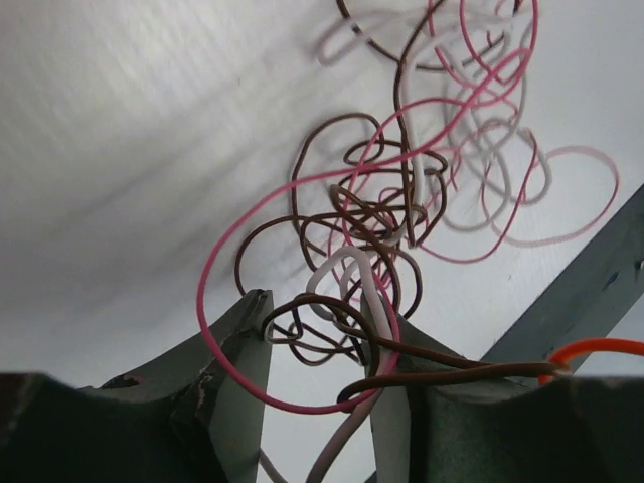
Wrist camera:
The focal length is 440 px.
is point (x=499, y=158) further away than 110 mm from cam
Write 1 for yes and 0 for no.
1
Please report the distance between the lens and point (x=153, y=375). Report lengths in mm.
Its depth is about 75 mm.
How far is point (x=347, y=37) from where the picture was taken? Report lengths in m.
Point (x=347, y=37) sits about 0.155 m away.
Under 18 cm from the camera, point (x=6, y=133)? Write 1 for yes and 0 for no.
1
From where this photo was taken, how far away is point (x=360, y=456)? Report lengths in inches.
The camera is 9.9 in from point (x=360, y=456).
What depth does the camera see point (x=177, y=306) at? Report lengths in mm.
I'd say 157 mm.
